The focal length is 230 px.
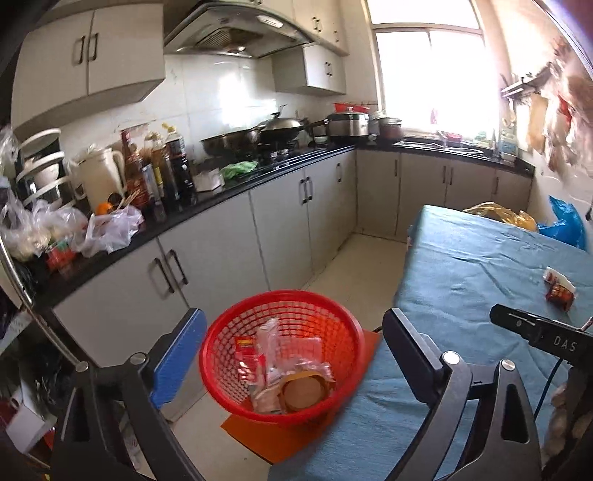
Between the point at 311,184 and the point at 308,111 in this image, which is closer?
the point at 311,184

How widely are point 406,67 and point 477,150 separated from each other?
1025 millimetres

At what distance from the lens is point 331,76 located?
5.133 ft

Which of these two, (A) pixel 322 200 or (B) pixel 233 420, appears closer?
(B) pixel 233 420

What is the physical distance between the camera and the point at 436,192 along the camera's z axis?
4.575 feet

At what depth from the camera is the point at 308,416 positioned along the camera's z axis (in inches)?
6.97

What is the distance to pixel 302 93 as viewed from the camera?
5.627 ft

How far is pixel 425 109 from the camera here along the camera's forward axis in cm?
156.7

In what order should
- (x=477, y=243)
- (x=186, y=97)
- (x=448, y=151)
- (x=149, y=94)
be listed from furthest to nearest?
(x=448, y=151) > (x=186, y=97) > (x=149, y=94) > (x=477, y=243)

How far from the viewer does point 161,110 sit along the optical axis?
2.845ft

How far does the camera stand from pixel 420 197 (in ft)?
4.89

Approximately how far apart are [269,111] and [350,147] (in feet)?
2.22

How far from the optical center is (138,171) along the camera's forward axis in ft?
1.94

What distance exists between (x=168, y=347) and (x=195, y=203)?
0.65 meters

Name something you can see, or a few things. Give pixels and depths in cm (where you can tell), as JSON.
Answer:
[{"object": "red plastic basket", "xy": [237, 333], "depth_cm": 32.7}, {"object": "blue bag", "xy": [563, 225]}, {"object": "orange mat", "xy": [281, 440], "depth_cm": 27.3}, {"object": "brown paper cup", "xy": [302, 390], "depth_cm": 26.7}, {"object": "cluttered black counter", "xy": [241, 181], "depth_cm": 79.7}, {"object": "yellow bag", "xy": [500, 214]}]

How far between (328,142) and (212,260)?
4.576 feet

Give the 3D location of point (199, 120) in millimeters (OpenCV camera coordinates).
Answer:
(-544, -717, 1080)

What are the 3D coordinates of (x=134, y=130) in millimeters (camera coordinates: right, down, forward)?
(-769, -554, 784)
